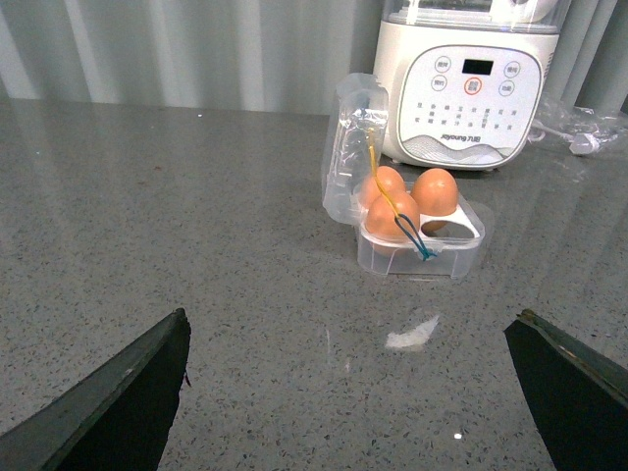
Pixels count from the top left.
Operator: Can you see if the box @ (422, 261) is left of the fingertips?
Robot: No.
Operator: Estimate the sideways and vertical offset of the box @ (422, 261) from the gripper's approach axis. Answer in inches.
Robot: right 3.1; down 3.9
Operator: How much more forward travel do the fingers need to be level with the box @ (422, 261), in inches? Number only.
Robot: 7.2
